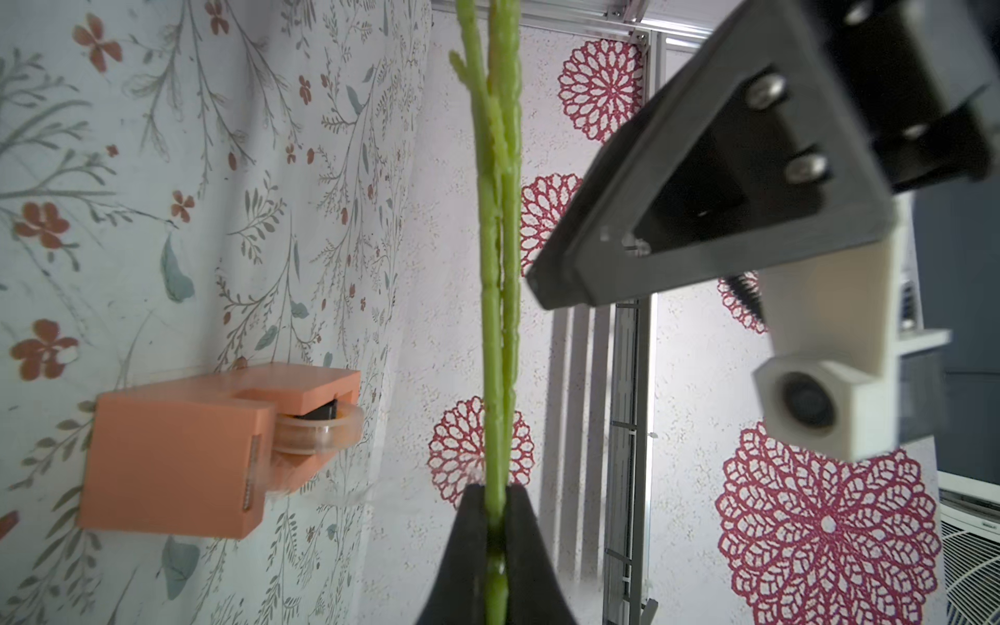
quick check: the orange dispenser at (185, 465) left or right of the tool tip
left
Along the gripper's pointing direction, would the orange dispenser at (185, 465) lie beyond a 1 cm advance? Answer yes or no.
Yes
